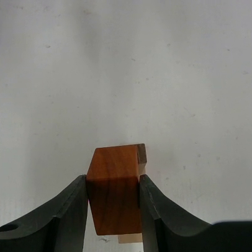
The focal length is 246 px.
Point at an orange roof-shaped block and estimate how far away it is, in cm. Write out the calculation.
Pixel: (112, 165)
Edge pixels: (116, 146), (116, 234)
Size in pixels = 234 - 146 = 88 px
True size ≈ 5.7 cm
Distance = focal length * true size / size in pixels = 246 * 5.7 / 88 = 15.9 cm
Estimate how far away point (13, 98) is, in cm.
26.6
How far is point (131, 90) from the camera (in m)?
0.27
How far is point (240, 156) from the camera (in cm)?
24.7
